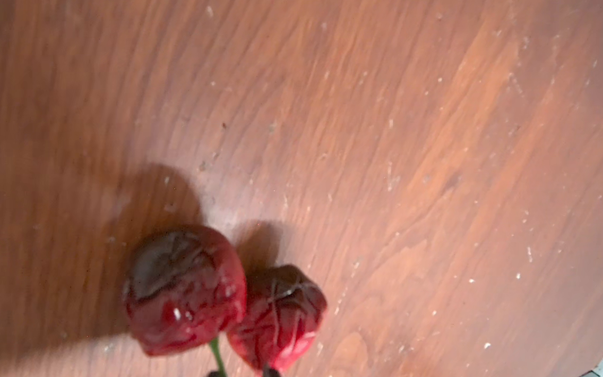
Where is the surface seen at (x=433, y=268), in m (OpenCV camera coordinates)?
(0.062, 0.036, 0.187)

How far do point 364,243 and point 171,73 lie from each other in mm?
97

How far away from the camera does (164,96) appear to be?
0.076m

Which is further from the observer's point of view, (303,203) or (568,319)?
(568,319)

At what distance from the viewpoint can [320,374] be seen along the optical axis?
0.166 m

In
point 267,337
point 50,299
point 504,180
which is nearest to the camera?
point 50,299

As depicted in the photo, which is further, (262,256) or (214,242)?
(262,256)

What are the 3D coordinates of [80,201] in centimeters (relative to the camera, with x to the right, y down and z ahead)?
(-5.0, 0.3, 7.3)

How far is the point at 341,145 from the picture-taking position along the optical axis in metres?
0.116

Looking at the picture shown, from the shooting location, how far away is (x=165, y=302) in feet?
0.260

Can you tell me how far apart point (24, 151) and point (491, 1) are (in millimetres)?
145

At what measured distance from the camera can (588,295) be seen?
0.386 m

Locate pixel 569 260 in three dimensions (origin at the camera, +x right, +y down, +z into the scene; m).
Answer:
(0.197, 0.050, 0.307)

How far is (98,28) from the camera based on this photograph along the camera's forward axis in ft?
0.209

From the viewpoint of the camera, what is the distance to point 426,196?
0.515 feet

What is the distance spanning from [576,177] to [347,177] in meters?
0.191

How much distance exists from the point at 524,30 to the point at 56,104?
0.529 feet

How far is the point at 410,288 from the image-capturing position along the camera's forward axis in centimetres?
18.1

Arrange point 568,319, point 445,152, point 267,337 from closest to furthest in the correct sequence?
point 267,337 < point 445,152 < point 568,319

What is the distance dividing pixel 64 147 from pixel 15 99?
0.040ft

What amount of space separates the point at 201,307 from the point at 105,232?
0.093ft

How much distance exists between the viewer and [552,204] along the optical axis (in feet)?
0.788

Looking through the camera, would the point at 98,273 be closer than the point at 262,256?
Yes
